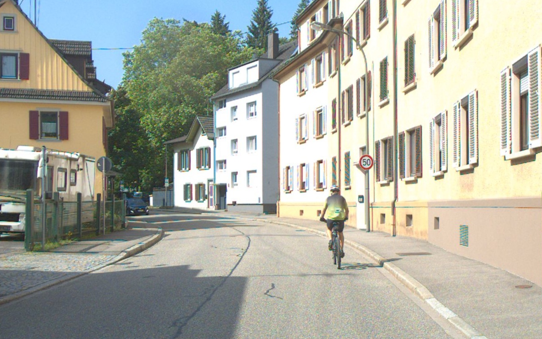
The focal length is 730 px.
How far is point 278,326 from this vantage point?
8.88 m

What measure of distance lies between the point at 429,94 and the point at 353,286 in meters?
10.3

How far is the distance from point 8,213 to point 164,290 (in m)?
13.9

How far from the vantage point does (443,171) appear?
762 inches

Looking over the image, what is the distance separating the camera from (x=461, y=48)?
17370mm

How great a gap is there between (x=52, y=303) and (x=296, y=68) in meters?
35.3

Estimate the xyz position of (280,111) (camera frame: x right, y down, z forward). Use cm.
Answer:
(67, -380, 5020)

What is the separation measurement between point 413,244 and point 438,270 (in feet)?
24.6

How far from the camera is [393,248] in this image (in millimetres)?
20515

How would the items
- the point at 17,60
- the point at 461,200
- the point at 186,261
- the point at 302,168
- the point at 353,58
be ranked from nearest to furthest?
the point at 461,200
the point at 186,261
the point at 353,58
the point at 17,60
the point at 302,168

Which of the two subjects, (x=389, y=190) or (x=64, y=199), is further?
(x=389, y=190)

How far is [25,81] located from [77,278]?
21761 millimetres

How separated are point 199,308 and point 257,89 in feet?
172

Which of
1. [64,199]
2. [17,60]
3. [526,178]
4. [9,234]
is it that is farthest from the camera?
[17,60]

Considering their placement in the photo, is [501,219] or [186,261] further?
[186,261]

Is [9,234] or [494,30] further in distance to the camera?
[9,234]

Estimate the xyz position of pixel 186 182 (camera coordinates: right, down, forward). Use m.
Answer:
(-8.58, 1.28, 74.75)

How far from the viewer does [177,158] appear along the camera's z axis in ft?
252

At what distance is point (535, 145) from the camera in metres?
11.5

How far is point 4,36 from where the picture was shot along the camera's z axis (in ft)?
117

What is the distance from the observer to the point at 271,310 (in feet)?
33.1

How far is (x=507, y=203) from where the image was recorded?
13090mm

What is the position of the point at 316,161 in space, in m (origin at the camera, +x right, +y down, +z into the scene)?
(2.63, -0.46, 41.95)
